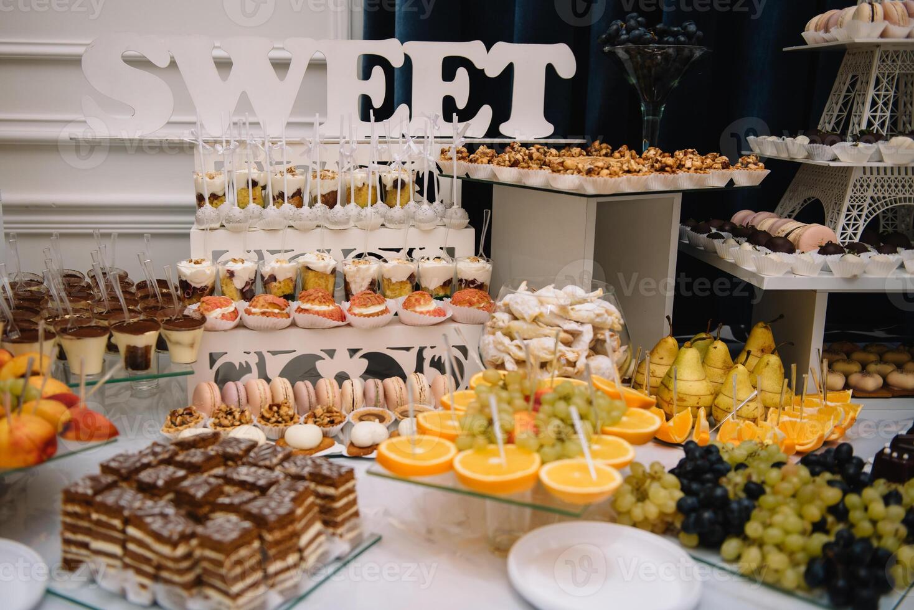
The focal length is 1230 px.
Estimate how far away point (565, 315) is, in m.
1.555
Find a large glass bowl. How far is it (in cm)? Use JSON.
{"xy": [562, 317], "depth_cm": 155.4}
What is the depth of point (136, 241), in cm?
225.4
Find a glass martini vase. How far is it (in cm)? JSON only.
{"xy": [654, 78], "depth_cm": 185.4}
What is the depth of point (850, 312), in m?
2.124
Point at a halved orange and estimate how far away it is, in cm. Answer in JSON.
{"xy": [579, 480], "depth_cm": 125.4}
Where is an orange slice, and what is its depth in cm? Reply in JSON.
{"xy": [497, 470], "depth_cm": 126.1}
